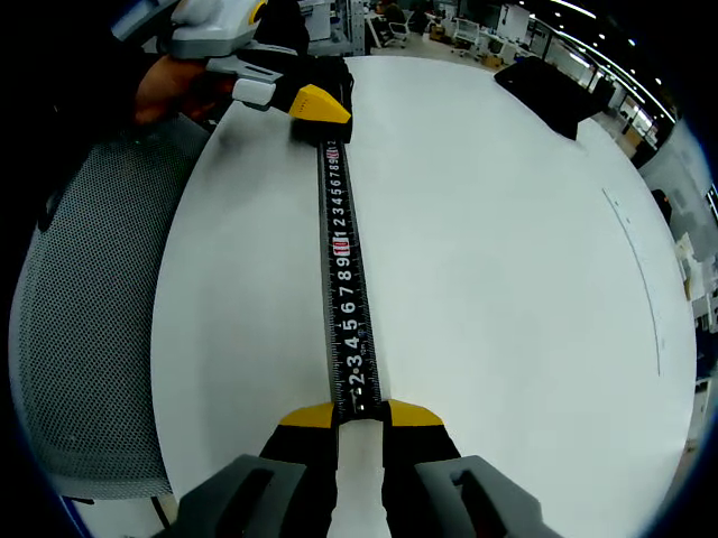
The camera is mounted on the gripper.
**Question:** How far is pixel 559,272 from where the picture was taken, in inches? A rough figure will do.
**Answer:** About 6 inches.

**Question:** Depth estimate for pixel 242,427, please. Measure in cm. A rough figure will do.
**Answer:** About 12 centimetres.

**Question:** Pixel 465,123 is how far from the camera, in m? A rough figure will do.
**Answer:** About 0.21 metres.

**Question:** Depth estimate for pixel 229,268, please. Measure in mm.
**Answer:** About 160 millimetres.

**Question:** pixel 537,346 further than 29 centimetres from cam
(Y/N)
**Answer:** N.

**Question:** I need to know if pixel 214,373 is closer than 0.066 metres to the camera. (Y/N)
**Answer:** N.

